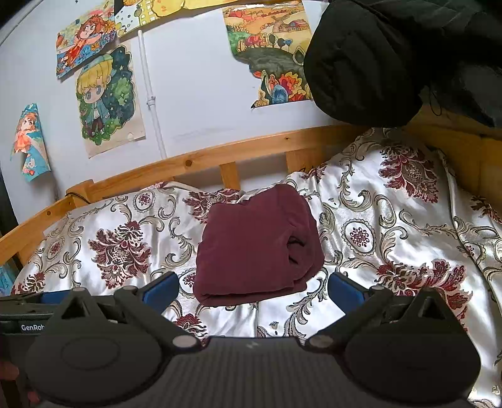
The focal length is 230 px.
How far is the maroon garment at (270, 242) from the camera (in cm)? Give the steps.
Physical size ≈ 22.8 cm
Endpoints: (196, 260), (317, 231)
Apparent size = sqrt((317 - 196)^2 + (260 - 231)^2) = 124 px
Distance from the camera = focal length * physical size / apparent size = 230 * 22.8 / 124 = 42.3 cm
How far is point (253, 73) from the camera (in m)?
0.606
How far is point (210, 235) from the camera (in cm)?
48.1
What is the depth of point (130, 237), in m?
0.508
